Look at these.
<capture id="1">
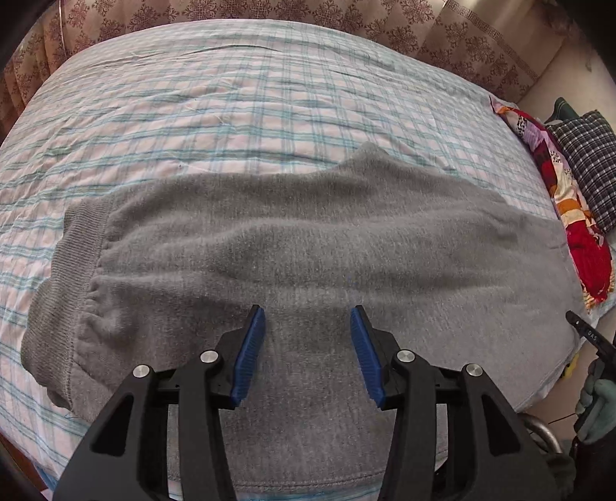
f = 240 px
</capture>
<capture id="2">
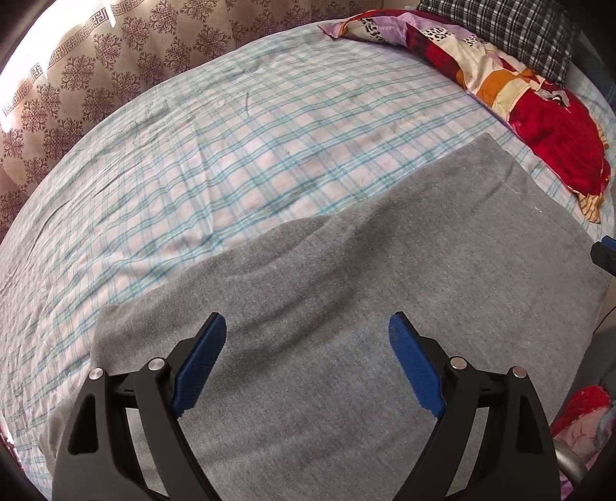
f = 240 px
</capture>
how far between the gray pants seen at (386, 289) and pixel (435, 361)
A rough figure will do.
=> 3 inches
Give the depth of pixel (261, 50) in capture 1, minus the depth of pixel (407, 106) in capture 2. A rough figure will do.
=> 2 inches
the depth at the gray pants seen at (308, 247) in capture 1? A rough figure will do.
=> 6 inches
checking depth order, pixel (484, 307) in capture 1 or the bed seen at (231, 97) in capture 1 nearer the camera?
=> pixel (484, 307) in capture 1
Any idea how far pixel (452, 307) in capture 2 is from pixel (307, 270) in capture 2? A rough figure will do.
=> 4 inches
